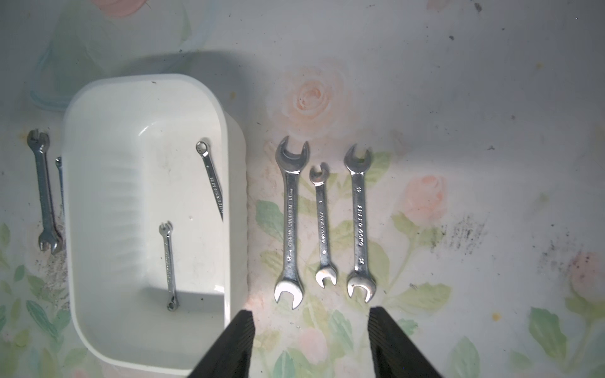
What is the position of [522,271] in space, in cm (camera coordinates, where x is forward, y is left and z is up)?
(20.6, -21.3, -7.1)

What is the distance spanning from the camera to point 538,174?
0.20 m

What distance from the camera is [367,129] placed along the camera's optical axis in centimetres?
22.2

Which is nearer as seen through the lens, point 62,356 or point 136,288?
point 136,288

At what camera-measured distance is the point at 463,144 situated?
210 mm

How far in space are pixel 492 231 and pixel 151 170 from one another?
380 mm

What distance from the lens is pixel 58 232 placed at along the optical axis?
0.937ft

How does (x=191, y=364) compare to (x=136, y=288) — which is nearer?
(x=191, y=364)

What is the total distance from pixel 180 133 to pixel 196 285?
17.1 cm

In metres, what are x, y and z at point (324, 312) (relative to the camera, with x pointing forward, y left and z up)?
(0.236, -0.023, -0.123)

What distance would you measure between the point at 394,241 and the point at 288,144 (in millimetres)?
148

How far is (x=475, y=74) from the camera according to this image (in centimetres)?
20.6

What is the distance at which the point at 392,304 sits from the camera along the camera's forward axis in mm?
225

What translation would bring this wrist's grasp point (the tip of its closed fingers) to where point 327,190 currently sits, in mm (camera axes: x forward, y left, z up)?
(136, -26, 54)

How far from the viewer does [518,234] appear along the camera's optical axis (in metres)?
0.20

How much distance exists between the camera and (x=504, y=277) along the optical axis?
20.8cm

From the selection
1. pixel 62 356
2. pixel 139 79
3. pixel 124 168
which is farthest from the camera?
pixel 62 356

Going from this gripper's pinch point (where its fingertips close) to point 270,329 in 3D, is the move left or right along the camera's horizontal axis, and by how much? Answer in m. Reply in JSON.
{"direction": "left", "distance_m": 0.039}

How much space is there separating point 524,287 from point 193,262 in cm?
34.9

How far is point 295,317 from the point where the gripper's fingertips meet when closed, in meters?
0.17

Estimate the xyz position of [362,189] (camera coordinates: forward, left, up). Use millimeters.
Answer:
(224, -62, 3)

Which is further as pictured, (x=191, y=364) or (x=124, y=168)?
(x=124, y=168)

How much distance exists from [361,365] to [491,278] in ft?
0.52

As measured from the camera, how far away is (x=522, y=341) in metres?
0.21

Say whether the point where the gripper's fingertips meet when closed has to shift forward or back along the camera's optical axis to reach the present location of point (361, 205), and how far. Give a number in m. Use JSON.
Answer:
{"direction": "forward", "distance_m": 0.127}

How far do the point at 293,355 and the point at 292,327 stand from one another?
0.03 m

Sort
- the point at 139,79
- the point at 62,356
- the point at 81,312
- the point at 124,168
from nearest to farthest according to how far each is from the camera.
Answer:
the point at 139,79, the point at 81,312, the point at 124,168, the point at 62,356
